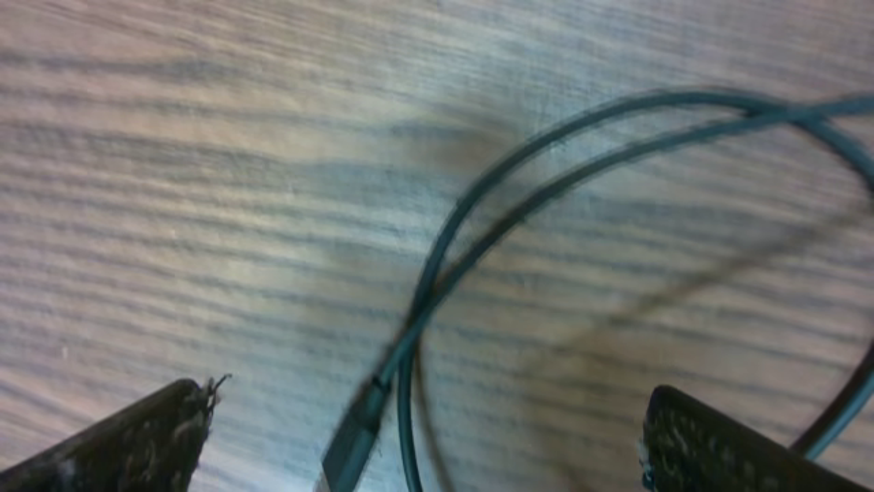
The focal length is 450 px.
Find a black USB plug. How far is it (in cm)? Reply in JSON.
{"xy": [350, 448], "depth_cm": 14.3}
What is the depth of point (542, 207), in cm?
12.6
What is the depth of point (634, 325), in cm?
12.8
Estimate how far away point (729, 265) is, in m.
0.123
